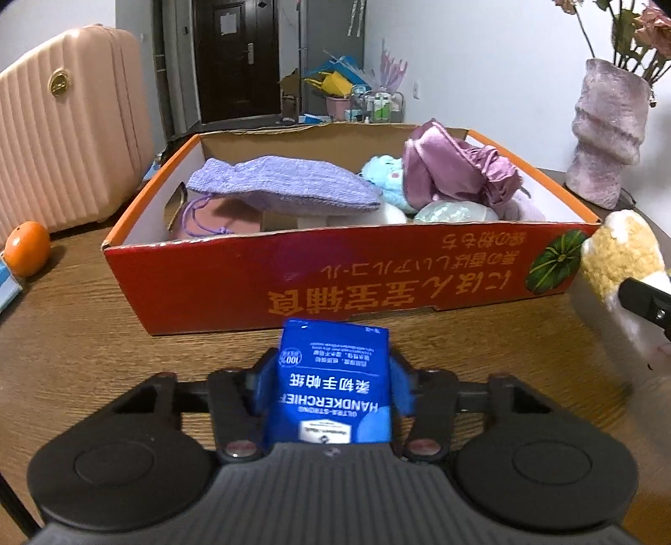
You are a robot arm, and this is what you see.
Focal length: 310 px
### How much farther away does pixel x=336, y=133 sit than pixel x=244, y=434?
1. 6.1 inches
2. 3.7 inches
3. 10.1 inches
3.

### Give me the depth of pixel x=448, y=211.
1. 3.1 inches
2. 7.6 inches
3. 4.8 inches
2.

### Is pixel x=498, y=234 less than 9 inches out from the lens?
1. No
2. Yes
2.

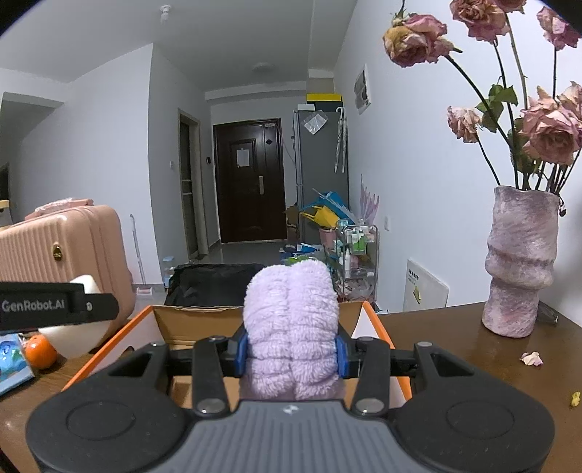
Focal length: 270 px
### How much farther away does pixel x=220, y=101 sit than pixel x=127, y=190?
1. 15.9 inches
2. 7.9 inches
3. 32.1 inches
4. 64.7 inches
4.

### Give me the depth of pixel x=440, y=166.
1. 72.2 inches
2. 287.5 inches
3. 144.1 inches
4. 36.2 inches
4.

### Is pixel x=115, y=106 less than 200 inches out from the lens?
1. No
2. Yes
2.

